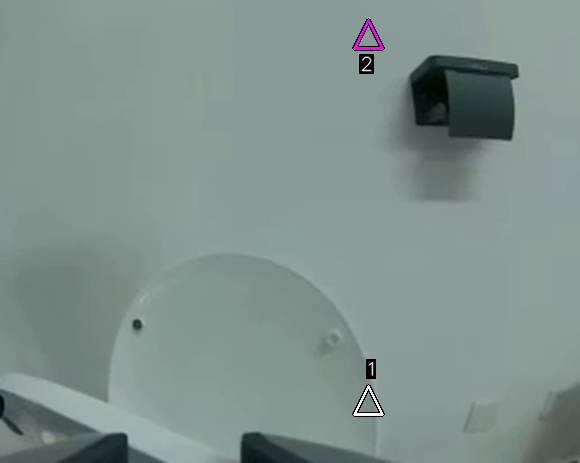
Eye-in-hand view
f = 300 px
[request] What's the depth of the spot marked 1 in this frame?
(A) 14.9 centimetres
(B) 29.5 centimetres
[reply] B
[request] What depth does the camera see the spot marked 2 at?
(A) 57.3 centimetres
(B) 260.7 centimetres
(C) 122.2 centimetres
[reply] A
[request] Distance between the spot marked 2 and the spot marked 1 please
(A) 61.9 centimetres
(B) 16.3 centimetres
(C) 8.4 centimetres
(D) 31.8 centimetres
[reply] A
